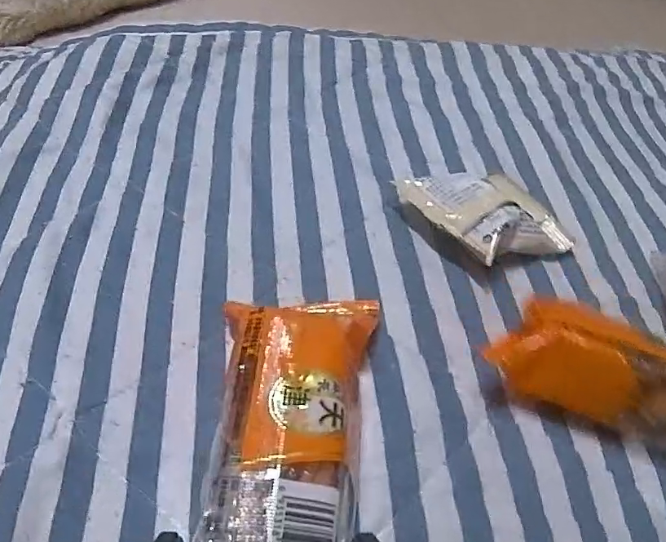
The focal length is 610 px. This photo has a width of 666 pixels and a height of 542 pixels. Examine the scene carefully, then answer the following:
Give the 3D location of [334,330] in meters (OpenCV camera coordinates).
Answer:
(0.000, 0.017, 0.177)

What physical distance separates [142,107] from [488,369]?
0.252m

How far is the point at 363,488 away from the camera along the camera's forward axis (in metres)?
0.185

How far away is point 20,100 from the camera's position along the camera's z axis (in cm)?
33.7

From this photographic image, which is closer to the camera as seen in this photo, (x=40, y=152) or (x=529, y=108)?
(x=40, y=152)

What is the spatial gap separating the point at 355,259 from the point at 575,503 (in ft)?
0.454

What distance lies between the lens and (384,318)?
24.5 cm

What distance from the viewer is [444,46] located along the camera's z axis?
17.04 inches

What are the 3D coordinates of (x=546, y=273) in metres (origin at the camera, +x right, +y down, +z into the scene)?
(0.100, -0.002, 0.275)

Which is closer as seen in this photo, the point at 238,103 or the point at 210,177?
the point at 210,177

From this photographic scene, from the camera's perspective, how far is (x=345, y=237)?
0.282m

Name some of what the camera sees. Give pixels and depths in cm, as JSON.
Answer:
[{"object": "blue-striped cloth", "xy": [22, 266], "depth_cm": 24.0}]

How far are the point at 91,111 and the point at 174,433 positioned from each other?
22.7 centimetres

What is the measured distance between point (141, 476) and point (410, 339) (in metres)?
0.115

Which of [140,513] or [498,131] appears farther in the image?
[498,131]

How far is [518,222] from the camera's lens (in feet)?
0.914

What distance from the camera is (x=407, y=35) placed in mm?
494

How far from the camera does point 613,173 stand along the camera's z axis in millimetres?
338
